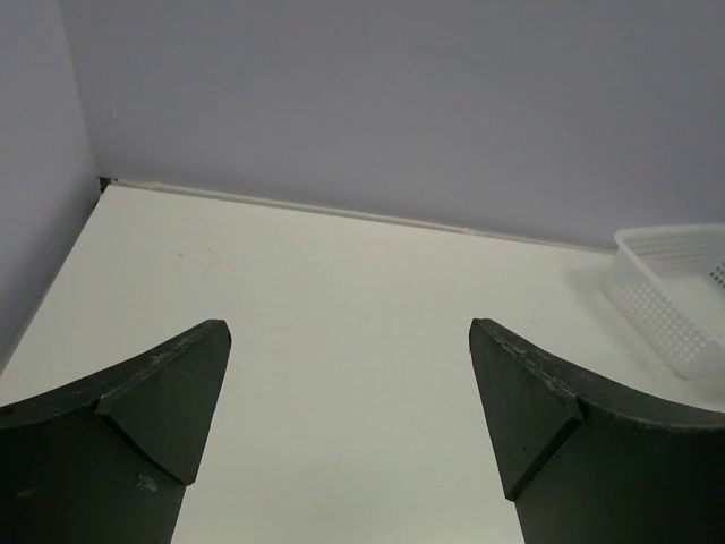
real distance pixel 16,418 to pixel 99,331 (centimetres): 47.8
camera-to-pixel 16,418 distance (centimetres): 6.9
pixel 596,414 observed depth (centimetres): 7.1
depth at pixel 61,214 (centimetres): 58.7
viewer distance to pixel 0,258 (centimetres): 47.0
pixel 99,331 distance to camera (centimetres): 48.2
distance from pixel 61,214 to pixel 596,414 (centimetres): 68.9
